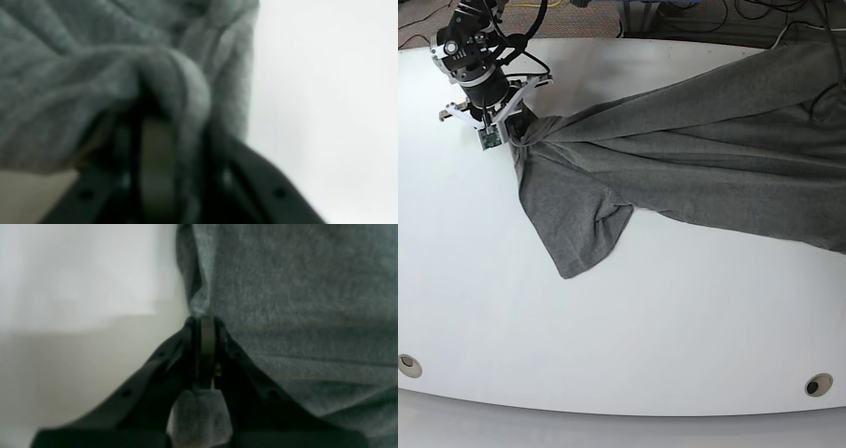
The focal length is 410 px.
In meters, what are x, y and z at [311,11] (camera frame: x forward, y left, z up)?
(0.203, -0.053, 0.047)

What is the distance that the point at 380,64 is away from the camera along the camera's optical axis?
20.3cm

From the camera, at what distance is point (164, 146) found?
0.090 metres

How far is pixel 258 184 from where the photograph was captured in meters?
0.084

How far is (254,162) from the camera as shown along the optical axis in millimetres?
92

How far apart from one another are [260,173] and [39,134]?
59mm

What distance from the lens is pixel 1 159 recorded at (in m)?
0.109

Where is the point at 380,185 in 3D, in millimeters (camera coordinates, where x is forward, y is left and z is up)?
(195, -86, -35)

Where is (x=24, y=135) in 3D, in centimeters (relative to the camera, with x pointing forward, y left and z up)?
(10.6, 4.7, -0.6)

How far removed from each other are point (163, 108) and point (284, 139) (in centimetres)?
10.9

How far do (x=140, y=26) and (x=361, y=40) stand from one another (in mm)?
117

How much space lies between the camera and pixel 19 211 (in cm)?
15.6

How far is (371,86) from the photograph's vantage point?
201 mm

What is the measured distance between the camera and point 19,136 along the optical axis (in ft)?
0.349

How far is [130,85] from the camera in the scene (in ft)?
0.328
